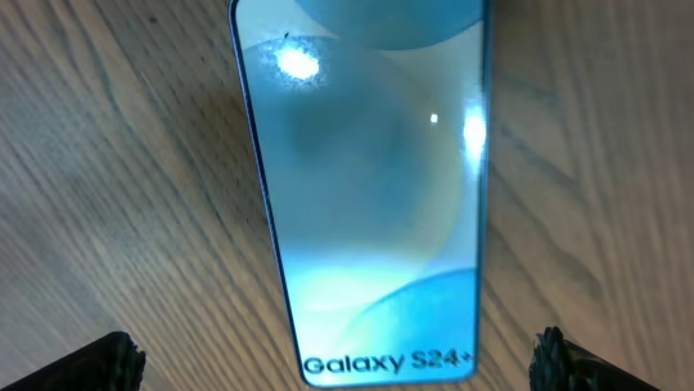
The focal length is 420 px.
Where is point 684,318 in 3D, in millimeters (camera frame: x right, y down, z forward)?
(142, 52, 174)

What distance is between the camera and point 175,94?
5.50 inches

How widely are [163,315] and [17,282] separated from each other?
0.200ft

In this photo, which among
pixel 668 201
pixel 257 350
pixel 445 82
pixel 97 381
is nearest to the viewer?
pixel 97 381

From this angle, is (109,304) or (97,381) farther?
(109,304)

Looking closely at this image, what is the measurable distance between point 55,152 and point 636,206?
0.697ft

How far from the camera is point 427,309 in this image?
0.160 m

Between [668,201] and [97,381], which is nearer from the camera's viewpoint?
[97,381]

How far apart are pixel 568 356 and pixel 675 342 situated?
0.139m

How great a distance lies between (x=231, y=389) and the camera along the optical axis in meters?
0.190

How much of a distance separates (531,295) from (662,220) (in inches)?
2.16

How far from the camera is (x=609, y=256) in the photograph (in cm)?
16.3

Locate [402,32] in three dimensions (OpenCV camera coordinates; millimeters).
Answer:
(16, -47, 123)

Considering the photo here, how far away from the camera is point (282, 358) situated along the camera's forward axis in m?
0.183

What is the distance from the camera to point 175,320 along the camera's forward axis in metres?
0.176

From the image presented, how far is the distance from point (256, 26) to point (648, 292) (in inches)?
7.07

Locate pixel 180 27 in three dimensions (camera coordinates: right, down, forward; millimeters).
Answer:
(-52, -53, 132)

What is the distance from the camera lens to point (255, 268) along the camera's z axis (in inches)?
6.49

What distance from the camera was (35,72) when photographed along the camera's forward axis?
13.7 cm

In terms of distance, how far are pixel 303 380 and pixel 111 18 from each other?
0.153 m

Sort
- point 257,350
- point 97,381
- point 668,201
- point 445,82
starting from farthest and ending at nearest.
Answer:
point 257,350, point 668,201, point 445,82, point 97,381

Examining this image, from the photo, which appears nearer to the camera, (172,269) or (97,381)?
(97,381)

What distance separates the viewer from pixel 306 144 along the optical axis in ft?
0.447
